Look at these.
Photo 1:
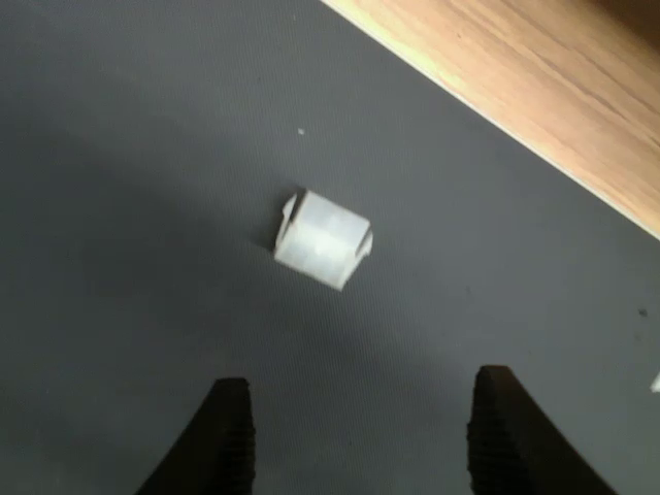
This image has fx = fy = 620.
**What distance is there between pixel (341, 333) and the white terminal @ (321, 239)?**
3.8 cm.

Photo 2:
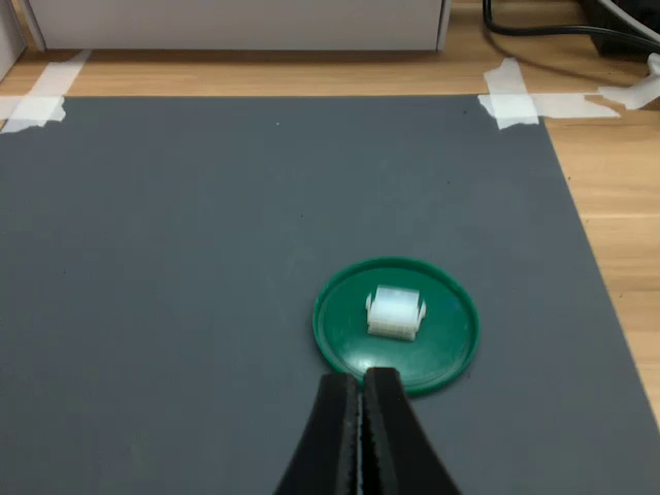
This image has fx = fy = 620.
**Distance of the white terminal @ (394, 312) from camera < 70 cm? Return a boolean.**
True

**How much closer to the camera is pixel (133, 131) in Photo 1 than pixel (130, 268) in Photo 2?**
17.1 cm.

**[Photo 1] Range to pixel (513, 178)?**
22.0 cm.

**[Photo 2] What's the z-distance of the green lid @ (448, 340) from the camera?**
32.4 cm.

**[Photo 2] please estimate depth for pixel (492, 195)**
40.5 cm.

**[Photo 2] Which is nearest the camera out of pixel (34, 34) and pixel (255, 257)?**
Pixel (255, 257).

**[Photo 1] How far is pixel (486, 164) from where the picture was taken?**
21.9 cm.

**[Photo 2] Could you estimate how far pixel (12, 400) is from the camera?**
31.9 cm.

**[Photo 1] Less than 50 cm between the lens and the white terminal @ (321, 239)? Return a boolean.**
True

